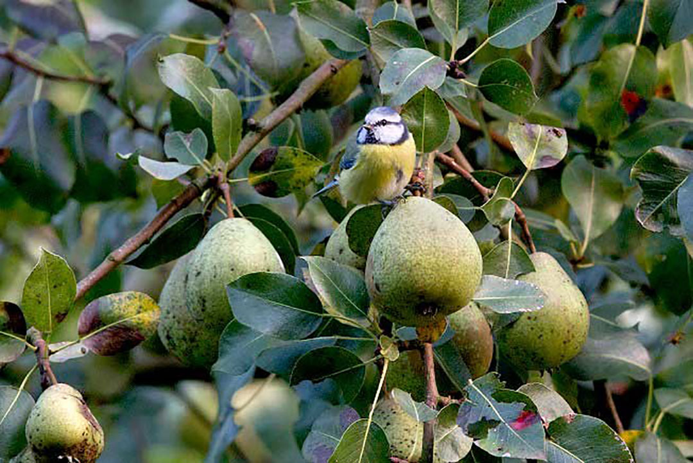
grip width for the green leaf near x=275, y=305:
4.3 cm
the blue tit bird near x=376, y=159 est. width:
6.2 cm
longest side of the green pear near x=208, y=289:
10.8 cm
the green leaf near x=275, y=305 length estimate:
6.8 cm
